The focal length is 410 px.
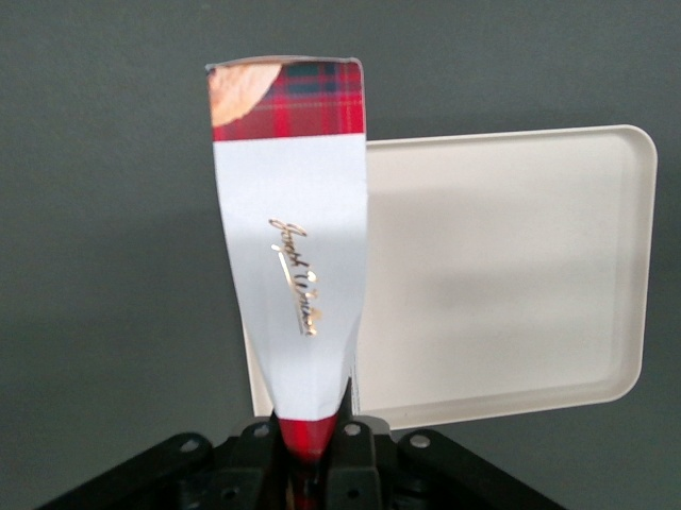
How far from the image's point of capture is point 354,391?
1.269 feet

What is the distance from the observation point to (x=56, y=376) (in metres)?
0.36

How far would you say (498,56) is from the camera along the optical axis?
34.9 cm

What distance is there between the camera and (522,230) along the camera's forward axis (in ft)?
1.23

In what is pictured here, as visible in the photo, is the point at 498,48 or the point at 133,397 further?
the point at 133,397

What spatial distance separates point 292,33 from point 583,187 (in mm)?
287

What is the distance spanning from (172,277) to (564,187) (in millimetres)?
356

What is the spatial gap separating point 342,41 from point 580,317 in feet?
1.09

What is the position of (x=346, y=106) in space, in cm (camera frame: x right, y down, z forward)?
(0.1, -4.0, 10.6)

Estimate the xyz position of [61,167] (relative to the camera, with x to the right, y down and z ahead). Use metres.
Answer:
(-0.227, -0.075, 0.329)

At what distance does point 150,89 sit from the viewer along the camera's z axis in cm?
32.6

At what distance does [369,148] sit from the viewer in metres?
0.35

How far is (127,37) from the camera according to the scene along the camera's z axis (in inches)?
12.50

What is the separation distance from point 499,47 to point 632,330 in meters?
0.30

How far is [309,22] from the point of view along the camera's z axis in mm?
330

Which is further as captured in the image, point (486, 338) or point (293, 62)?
point (486, 338)

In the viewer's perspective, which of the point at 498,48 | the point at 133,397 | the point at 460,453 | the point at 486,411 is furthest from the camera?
the point at 486,411

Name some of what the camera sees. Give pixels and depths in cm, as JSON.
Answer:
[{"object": "red cookie box", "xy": [294, 255], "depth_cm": 10.9}, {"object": "tray", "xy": [511, 270], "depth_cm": 38.2}]
